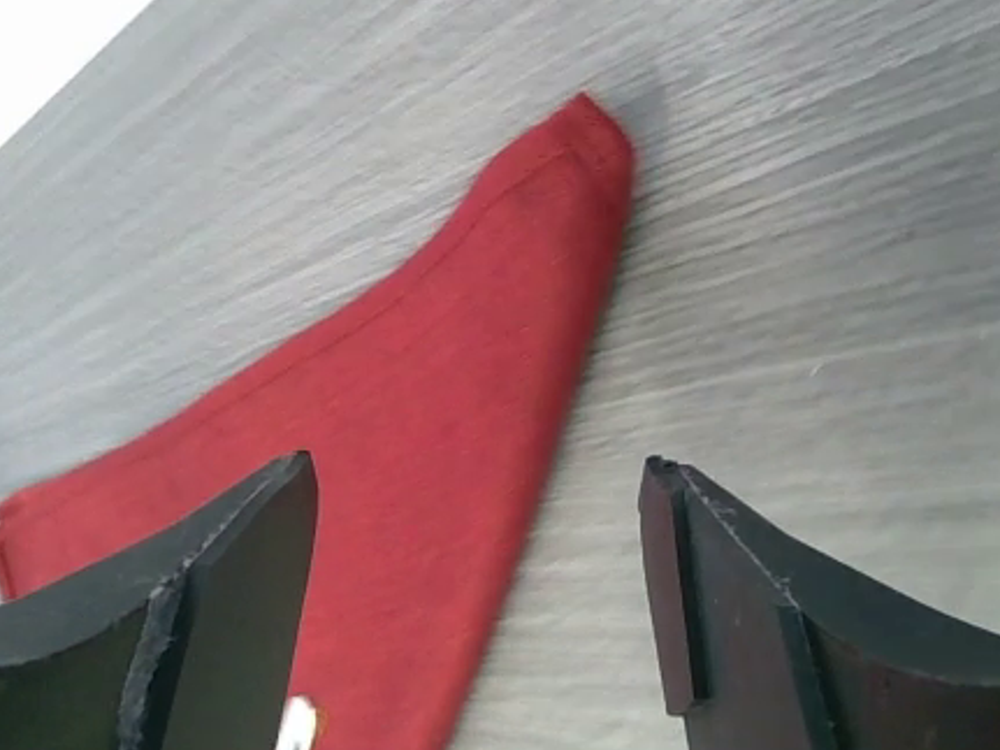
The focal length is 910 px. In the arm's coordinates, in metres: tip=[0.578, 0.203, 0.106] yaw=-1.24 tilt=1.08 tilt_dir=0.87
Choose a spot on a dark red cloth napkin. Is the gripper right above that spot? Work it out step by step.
Dark red cloth napkin: at (428, 398)
Going straight down, the gripper lands at: (730, 451)
Offset right in the picture ≈ -0.095 m
Offset up in the picture ≈ 0.009 m
Picture right, in the arm's axes = (cos(yaw), sin(yaw)) = (cos(-1.24), sin(-1.24)) = (0.325, -0.946)
Picture up, in the arm's axes = (-sin(yaw), cos(yaw)) = (0.946, 0.325)
Move = offset right × picture right + offset up × picture up = -0.095 × (0.325, -0.946) + 0.009 × (0.946, 0.325) = (-0.022, 0.093) m
Goal = tip + move = (0.578, 0.203) + (-0.022, 0.093) = (0.556, 0.296) m
Distance to move = √((-0.022)² + 0.093²) = 0.096 m
Lined up (within 0.02 m)? 0.096 ≥ 0.02, so no
